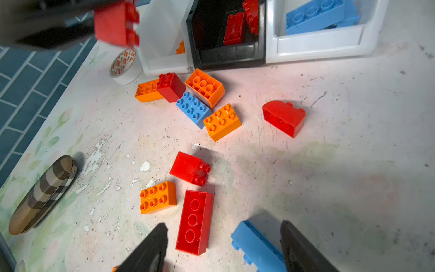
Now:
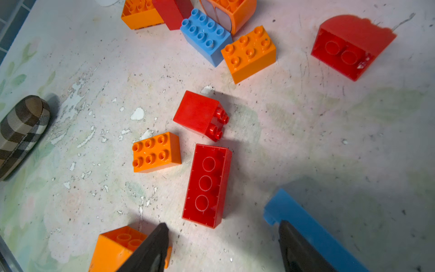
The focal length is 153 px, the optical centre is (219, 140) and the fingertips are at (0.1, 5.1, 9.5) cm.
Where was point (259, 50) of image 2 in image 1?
[227, 120]
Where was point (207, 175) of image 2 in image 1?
[194, 213]
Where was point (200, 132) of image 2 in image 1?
[188, 181]
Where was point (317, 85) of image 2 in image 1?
[269, 141]
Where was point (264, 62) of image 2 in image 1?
[233, 127]
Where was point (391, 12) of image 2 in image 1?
[312, 90]
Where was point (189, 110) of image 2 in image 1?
[180, 166]
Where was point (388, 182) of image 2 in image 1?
[321, 211]
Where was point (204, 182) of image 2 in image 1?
[192, 219]
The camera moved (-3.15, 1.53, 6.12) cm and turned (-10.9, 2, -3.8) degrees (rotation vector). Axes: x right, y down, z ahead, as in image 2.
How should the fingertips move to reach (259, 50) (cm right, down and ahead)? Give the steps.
Same point in image 1: (227, 120)
Lens distortion: small, but non-square pixels can throw off triangulation
Estimated depth ≈ 15.2 cm
Right of the camera ≈ 4.0 cm
Down from the camera ≈ -8.4 cm
Offset = (right, down, depth) - fingertips = (4.0, -8.4, 15.2) - (0.1, 5.1, 9.5) = (3.9, -13.5, 5.7) cm
Between the fingers? no
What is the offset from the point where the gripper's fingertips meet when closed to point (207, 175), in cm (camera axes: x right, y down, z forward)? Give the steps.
Same point in image 1: (194, 213)
Lens distortion: small
Without the rotation = (194, 213) rotated by (10.9, -2, 3.8) degrees = (187, 178)
Disparity in x = 187 - 207 = -20 px
Pixels from centre = 187 - 219 = -32 px
Depth = (focal length · move right - pixels from centre · move ahead) / disparity = (153 · (-3.15) - (-32) · 6.12) / (-20) = (-481.95 - (-195.84)) / (-20) = -286.11 / (-20) = 14.3 cm
Right of the camera ≈ -1.1 cm
Down from the camera ≈ 3.0 cm
Offset = (right, down, depth) - fingertips = (-1.1, 3.0, 14.3) - (0.1, 5.1, 9.5) = (-1.2, -2.1, 4.8) cm
Between the fingers? no
